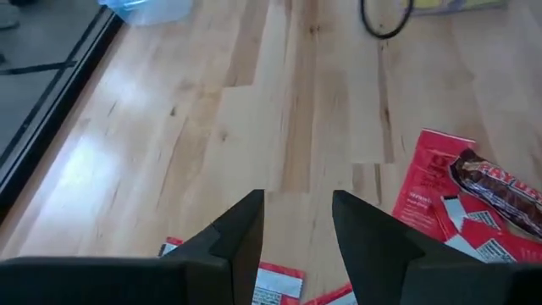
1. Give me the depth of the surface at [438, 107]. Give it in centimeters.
30.3 cm.
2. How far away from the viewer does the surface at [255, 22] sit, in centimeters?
46.4 cm.
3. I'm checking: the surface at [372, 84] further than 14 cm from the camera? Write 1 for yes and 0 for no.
1
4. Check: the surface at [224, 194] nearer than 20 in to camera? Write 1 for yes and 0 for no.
1
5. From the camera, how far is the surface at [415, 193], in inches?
10.2 in.
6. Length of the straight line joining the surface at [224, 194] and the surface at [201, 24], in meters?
0.349 m.
